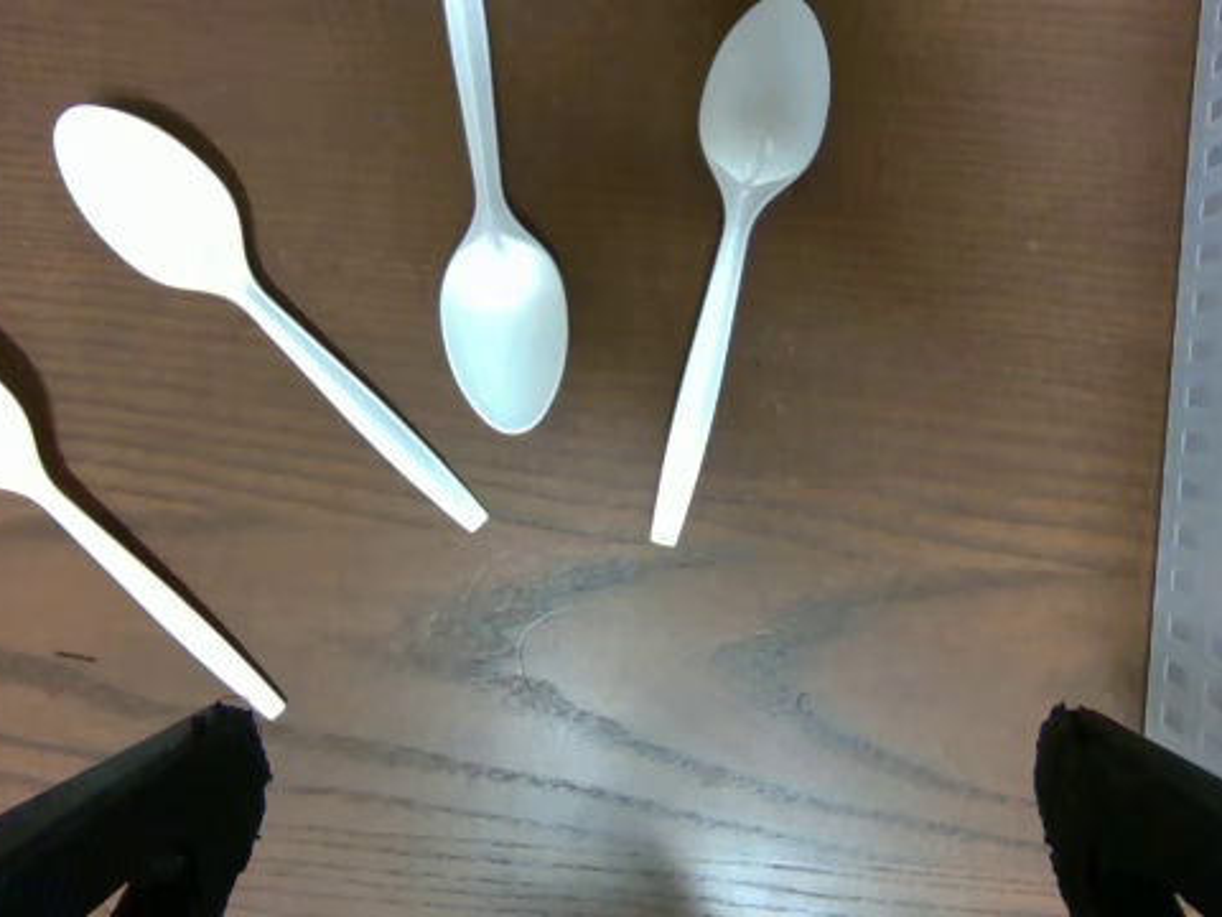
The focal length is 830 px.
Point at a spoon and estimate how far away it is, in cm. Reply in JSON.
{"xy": [151, 194], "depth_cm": 24.5}
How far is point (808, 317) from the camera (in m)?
0.251
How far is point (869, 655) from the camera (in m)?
0.257
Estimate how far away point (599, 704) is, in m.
0.260
